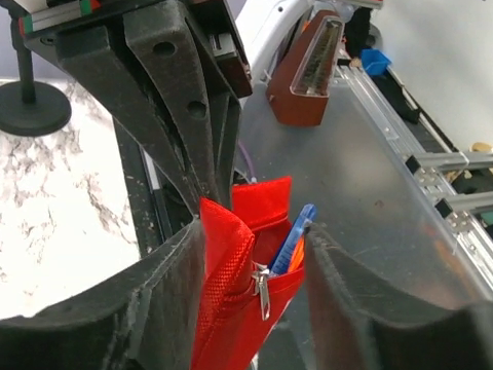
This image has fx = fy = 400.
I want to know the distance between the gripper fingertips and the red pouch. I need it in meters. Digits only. 0.005
